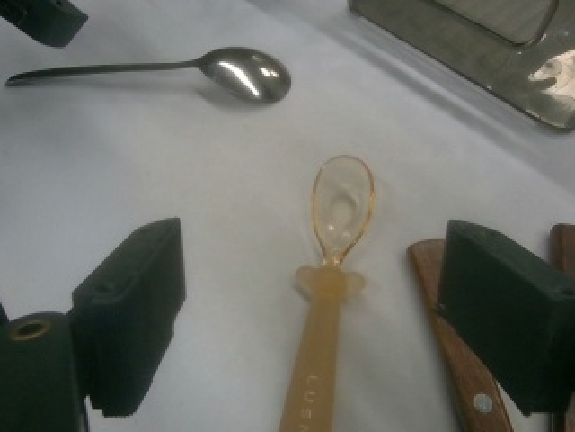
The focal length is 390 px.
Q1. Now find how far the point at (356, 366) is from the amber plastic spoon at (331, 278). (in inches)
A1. 1.3 inches

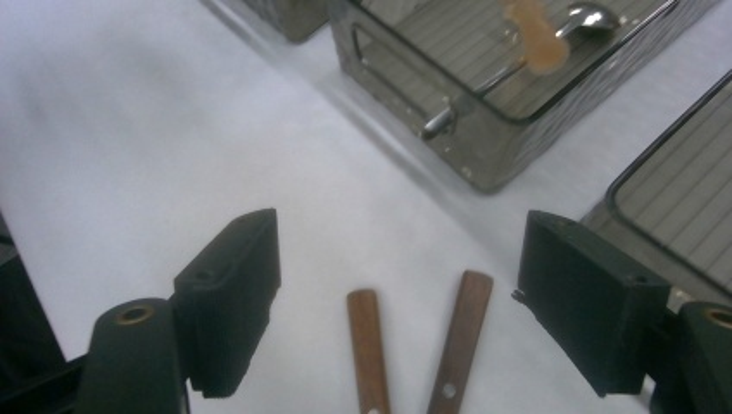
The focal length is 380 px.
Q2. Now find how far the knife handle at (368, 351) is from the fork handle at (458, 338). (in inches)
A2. 1.8 inches

